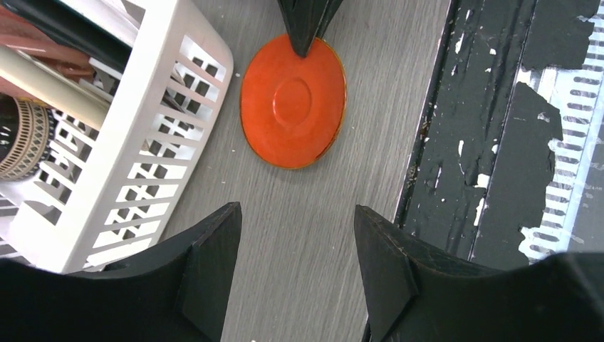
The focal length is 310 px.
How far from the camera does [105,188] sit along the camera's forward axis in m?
0.188

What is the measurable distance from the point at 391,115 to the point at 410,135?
0.026 meters

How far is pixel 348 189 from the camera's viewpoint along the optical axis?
0.960ft

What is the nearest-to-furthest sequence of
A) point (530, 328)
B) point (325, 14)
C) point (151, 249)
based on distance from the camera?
point (530, 328) < point (151, 249) < point (325, 14)

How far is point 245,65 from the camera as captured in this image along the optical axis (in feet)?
1.067

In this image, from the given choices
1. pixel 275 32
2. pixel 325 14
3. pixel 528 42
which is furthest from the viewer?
pixel 275 32

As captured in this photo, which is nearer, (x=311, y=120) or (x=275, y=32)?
(x=311, y=120)

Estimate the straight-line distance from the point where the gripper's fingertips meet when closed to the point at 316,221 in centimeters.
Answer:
15.2

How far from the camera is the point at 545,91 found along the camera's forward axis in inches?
10.07

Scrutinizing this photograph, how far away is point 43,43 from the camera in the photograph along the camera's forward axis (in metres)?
0.281

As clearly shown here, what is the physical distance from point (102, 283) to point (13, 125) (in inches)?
16.02

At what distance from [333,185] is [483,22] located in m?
0.199

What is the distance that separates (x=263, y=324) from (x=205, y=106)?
0.728 feet

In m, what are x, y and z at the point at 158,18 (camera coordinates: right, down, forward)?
(-0.084, -0.090, 0.179)

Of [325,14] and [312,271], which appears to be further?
[312,271]

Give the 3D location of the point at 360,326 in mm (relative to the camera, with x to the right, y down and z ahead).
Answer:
(54, 143, 283)

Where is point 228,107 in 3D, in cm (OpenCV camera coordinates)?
(-7.8, -6.8, 32.7)

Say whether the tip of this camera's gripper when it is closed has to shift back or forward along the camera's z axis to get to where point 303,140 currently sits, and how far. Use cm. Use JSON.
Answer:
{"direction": "forward", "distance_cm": 12.5}

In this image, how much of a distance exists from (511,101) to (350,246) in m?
0.190

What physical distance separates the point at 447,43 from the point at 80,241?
0.329 meters

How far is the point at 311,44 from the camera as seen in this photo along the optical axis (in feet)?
0.830

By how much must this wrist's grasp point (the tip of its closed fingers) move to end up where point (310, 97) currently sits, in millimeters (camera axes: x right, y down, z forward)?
(11, -83, 116)

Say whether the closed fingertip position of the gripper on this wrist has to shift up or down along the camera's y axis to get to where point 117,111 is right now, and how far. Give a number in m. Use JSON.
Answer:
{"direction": "up", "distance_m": 0.054}

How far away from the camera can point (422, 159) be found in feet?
0.914

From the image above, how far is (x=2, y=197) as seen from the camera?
0.349 m

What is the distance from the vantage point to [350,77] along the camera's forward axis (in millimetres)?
298

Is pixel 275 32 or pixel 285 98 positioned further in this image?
pixel 275 32
